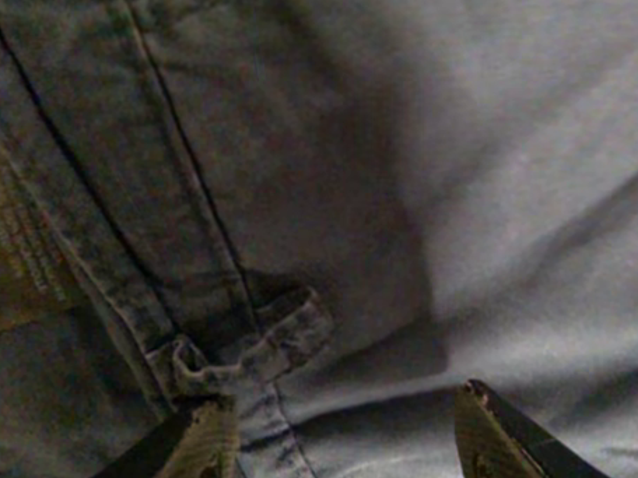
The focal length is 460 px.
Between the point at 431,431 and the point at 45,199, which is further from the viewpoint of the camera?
the point at 431,431

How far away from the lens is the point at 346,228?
10.0cm

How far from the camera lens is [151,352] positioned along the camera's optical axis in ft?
0.299

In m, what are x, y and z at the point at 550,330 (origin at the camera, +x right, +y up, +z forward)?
(0.061, -0.024, 0.116)

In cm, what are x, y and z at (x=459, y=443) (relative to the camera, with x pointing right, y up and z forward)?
(2.9, -4.3, 9.2)

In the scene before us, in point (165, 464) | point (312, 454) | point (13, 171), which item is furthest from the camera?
point (312, 454)

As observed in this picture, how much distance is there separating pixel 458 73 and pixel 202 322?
75 millimetres

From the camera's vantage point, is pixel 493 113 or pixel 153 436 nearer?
pixel 153 436

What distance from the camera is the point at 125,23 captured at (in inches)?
3.30

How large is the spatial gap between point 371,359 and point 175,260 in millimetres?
49

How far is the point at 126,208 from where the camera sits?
0.290 feet

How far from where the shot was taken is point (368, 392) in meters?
0.106

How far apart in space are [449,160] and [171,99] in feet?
0.194

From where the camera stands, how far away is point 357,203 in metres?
0.100

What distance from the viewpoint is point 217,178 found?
0.298 feet

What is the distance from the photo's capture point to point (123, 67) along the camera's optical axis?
85mm

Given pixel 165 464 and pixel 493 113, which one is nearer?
pixel 165 464

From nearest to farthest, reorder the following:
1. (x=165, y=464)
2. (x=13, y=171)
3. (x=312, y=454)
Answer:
1. (x=165, y=464)
2. (x=13, y=171)
3. (x=312, y=454)

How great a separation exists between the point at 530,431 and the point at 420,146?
0.196 feet

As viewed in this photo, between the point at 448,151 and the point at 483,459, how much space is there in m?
0.063

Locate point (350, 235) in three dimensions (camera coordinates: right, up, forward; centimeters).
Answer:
(0.7, 0.1, 10.0)

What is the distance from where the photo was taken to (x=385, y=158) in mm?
98

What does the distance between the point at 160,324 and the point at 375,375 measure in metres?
0.049
